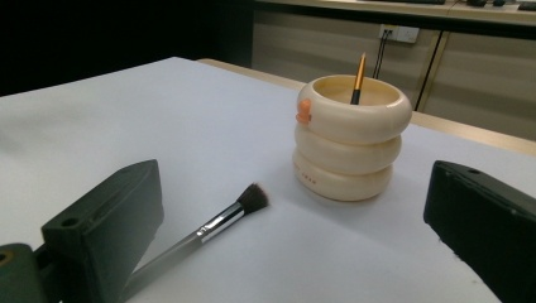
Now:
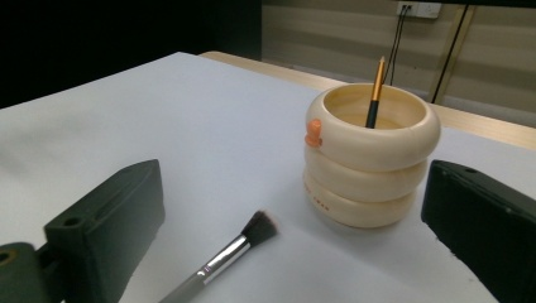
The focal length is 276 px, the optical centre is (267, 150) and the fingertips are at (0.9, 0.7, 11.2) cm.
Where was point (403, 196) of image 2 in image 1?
[381, 169]
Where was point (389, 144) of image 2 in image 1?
[369, 119]
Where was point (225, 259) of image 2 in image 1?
[222, 222]
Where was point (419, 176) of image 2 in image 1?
[394, 151]
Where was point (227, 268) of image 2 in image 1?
[224, 230]
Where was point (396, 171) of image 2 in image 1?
[374, 144]
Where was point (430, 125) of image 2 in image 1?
[403, 105]
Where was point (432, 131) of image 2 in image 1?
[405, 110]
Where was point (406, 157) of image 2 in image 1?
[383, 131]
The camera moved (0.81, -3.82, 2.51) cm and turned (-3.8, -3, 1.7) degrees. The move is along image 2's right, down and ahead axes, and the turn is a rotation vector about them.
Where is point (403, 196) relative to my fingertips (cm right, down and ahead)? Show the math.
Match in image 1: (381, 169)
Lens distortion: small
Without the rotation = (381, 169) rotated by (3.8, 3, -1.7) degrees = (398, 147)
Disparity in y = 147 - 196 = -49 px
Pixels from centre = 147 - 150 = -3 px
Depth = (focal length * move down - pixels from centre * move ahead) / disparity = (276 * (-3.82) - (-3) * 2.51) / (-49) = (-1054.32 - (-7.53)) / (-49) = -1046.79 / (-49) = 21.4 cm
Right of the camera: about 10.7 cm
Down from the camera: about 3.5 cm
From the fingertips = (right, down, depth) - fingertips = (10.7, 3.5, 21.4) - (0.9, 0.7, 11.2) = (9.8, 2.8, 10.2) cm
Would closing now pinch that exact spot? no
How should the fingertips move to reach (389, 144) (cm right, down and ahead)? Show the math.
Match in image 1: (369, 119)
Lens distortion: small
Without the rotation = (369, 119) rotated by (3.8, 3, -1.7) degrees = (386, 96)
Disparity in y = 96 - 144 = -48 px
Pixels from centre = 96 - 150 = -54 px
Depth = (focal length * move down - pixels from centre * move ahead) / disparity = (276 * (-3.82) - (-54) * 2.51) / (-48) = (-1054.32 - (-135.54)) / (-48) = -918.78 / (-48) = 19.1 cm
Right of the camera = (x - centre x) * depth / focal length = (389 - 267) * 19.1 / 276 = 8.4 cm
Down from the camera = (y - centre y) * depth / focal length = (144 - 150) * 19.1 / 276 = -0.4 cm
From the fingertips = (right, down, depth) - fingertips = (8.4, -0.4, 19.1) - (0.9, 0.7, 11.2) = (7.5, -1.1, 7.9) cm
Would closing now pinch that exact spot? no
